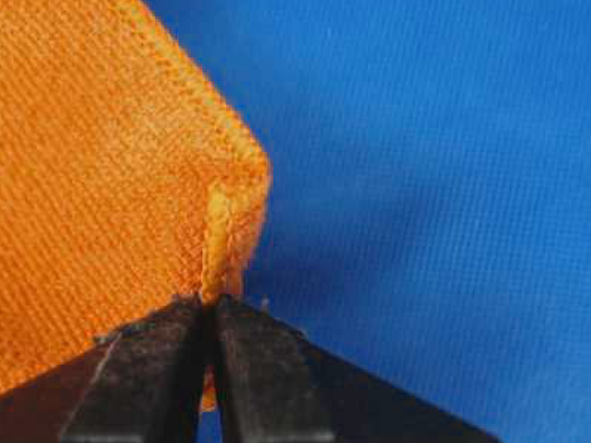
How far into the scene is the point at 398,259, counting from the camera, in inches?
It's about 7.6 in away.
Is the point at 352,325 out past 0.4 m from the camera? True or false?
false
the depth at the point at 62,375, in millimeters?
Estimated at 106 mm.
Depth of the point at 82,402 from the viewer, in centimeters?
The point at 82,402 sits about 9.6 cm away.
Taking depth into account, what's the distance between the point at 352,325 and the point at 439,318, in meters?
Around 0.017 m.
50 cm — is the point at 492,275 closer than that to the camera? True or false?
true
